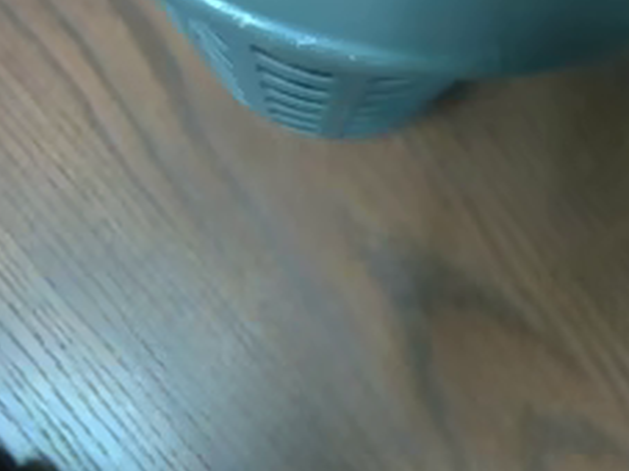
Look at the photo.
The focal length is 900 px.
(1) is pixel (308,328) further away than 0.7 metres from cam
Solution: No.
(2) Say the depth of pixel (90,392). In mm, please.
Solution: 390
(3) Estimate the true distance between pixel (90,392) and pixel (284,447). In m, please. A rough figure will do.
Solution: 0.08
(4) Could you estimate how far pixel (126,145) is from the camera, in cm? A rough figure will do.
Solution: 40
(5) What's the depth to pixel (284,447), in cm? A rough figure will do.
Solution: 39
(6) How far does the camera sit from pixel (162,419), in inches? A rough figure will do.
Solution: 15
